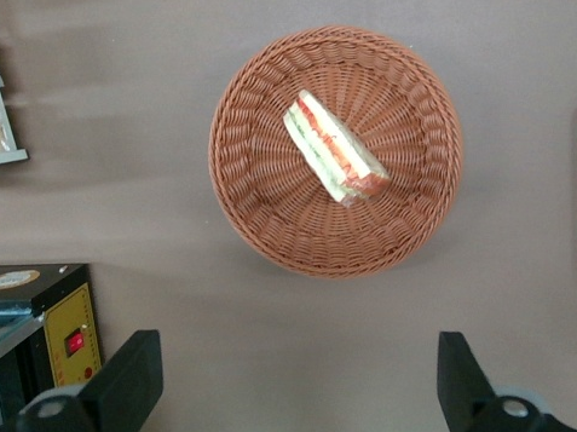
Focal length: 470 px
[request] Is the reddish-brown wicker basket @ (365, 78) left or right of the gripper, and by how much? Roughly is fine. Answer in a sentence.
[reply] Centering the tool tip on the reddish-brown wicker basket calls for a sideways translation of 2 inches right.
[request] Tell me the along-axis distance from the gripper's tips to the reddish-brown wicker basket. Roughly is fine. Answer in a sentence.
[reply] Only counting the approach direction, the reddish-brown wicker basket is forward of the fingertip plane by 17 inches.
[request] What's the end-effector-frame vertical offset between the gripper's line and the reddish-brown wicker basket? Roughly is fine. Answer in a sentence.
[reply] In the end effector's frame, the reddish-brown wicker basket's up/down displacement from the approach line is 5 inches up.
